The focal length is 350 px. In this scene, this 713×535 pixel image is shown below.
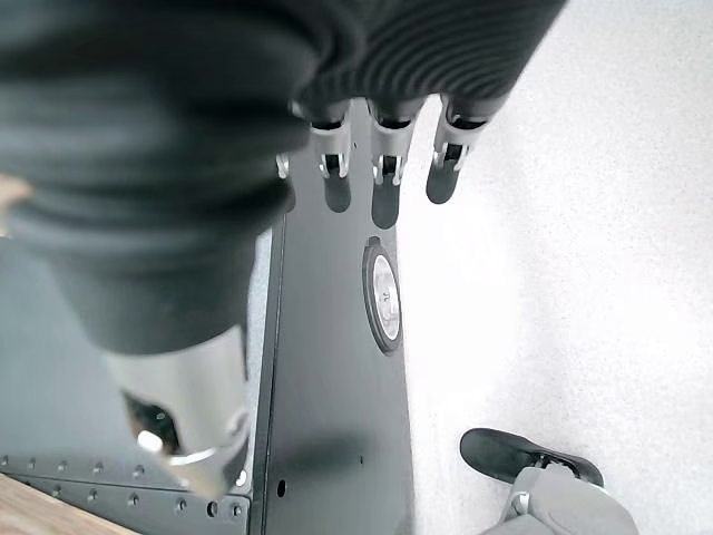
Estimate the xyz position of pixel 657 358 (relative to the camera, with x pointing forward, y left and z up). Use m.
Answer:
(0.493, -0.447, -0.104)

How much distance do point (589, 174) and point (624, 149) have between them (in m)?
0.064

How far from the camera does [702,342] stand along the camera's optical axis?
478 mm

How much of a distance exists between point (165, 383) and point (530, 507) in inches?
11.35

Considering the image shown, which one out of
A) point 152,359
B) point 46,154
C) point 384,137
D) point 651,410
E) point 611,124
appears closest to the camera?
point 46,154

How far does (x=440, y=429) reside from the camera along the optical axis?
0.567 m

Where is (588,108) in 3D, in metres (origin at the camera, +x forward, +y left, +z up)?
(0.610, -0.432, 0.305)

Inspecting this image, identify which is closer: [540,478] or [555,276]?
[540,478]

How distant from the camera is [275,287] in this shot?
25.3cm

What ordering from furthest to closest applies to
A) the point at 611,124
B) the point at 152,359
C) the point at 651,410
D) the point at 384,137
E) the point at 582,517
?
the point at 611,124 > the point at 651,410 > the point at 582,517 > the point at 384,137 > the point at 152,359

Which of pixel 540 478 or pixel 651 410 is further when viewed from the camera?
pixel 651 410

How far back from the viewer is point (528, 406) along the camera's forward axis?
1.751 ft

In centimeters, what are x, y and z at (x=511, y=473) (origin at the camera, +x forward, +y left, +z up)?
(45.0, -22.0, -24.1)

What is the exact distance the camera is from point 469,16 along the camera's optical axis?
0.205 ft

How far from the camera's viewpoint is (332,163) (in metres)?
0.167

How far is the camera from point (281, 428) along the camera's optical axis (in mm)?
234

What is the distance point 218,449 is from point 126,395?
2.9cm

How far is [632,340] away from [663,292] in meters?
0.083

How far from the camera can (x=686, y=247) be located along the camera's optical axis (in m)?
0.510

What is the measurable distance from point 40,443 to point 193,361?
1.004 feet

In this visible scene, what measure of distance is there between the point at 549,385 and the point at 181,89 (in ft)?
2.021

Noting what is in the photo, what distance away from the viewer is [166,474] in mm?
222

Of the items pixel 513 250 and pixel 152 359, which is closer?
pixel 152 359
